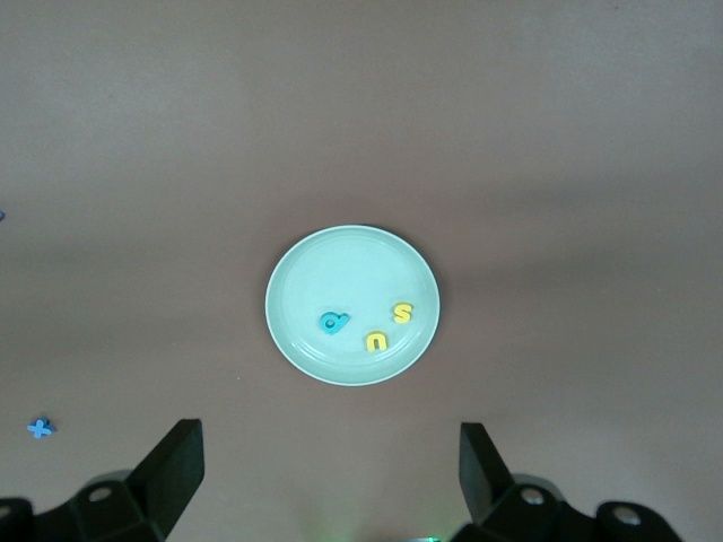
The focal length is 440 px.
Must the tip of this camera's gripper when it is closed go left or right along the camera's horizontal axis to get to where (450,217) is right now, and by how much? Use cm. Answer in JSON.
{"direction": "right", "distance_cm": 10.7}

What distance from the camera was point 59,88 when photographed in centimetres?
44.2

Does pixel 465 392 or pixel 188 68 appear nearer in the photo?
pixel 188 68

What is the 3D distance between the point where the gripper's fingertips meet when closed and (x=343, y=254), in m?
0.343

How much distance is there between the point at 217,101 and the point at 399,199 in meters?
0.215

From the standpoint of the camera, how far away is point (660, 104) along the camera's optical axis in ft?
1.490

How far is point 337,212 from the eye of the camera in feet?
1.595

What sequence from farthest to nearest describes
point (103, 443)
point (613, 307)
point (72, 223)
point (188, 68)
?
point (103, 443) → point (613, 307) → point (72, 223) → point (188, 68)

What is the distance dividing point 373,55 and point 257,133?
0.469 ft

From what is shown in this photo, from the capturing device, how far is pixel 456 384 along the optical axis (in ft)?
1.839

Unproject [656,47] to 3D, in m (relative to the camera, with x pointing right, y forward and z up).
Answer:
(0.295, 0.437, 0.227)

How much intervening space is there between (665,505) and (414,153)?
631 millimetres

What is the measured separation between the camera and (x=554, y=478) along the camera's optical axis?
0.614 metres

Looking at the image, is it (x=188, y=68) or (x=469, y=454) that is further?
(x=188, y=68)

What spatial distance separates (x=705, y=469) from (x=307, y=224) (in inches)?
25.55

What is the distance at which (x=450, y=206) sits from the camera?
486 millimetres

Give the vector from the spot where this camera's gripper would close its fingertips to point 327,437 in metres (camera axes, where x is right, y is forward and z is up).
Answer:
(-0.039, 0.421, -0.162)

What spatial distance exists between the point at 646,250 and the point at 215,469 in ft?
2.032

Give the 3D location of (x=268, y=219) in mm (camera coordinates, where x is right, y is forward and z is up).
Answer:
(-107, 488, 59)

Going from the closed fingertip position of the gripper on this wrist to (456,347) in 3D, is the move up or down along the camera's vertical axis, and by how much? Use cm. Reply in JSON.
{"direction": "down", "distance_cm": 3.3}

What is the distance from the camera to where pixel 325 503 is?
2.040ft

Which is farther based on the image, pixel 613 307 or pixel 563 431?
pixel 563 431

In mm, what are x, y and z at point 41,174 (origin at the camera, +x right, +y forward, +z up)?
(-350, 469, 107)

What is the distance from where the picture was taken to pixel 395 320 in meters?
0.520

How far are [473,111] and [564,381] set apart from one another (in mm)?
357

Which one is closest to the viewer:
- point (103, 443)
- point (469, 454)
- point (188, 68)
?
point (469, 454)

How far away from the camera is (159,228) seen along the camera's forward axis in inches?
19.29
